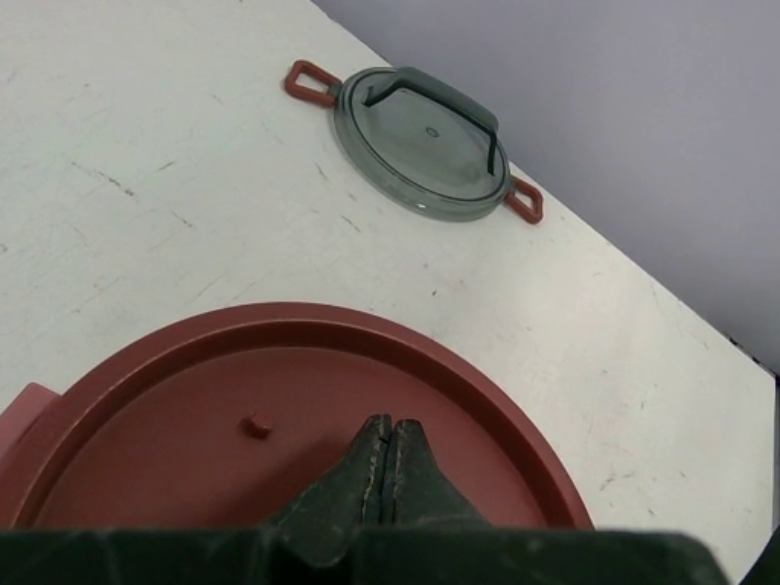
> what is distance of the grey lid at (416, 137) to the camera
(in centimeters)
~43.1 cm
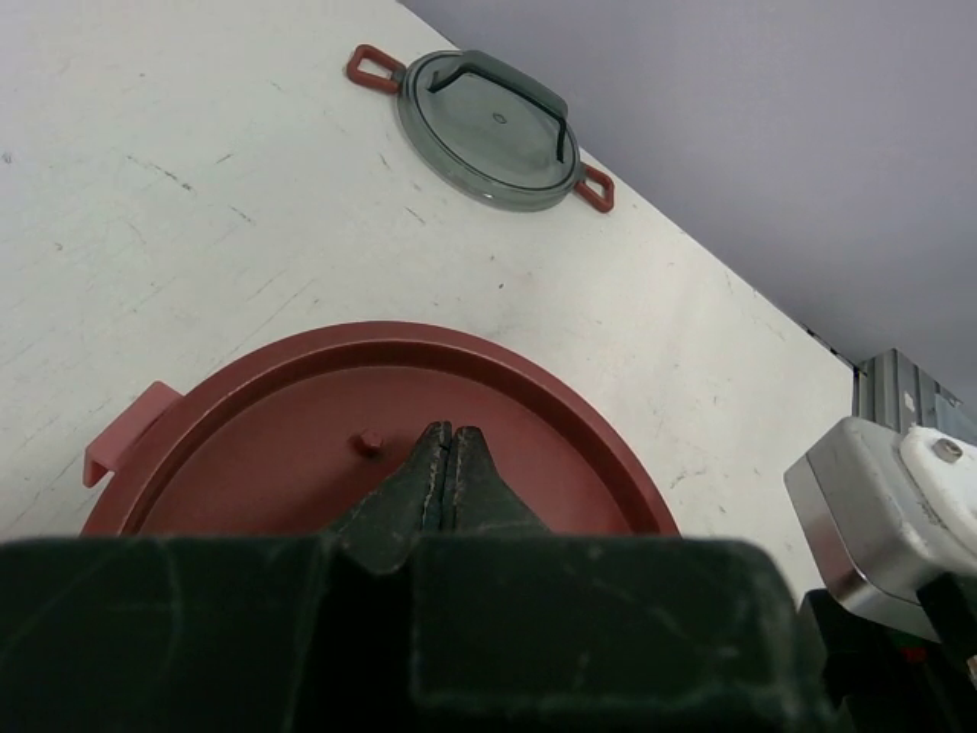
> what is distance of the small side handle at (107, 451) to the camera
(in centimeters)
~12.2 cm
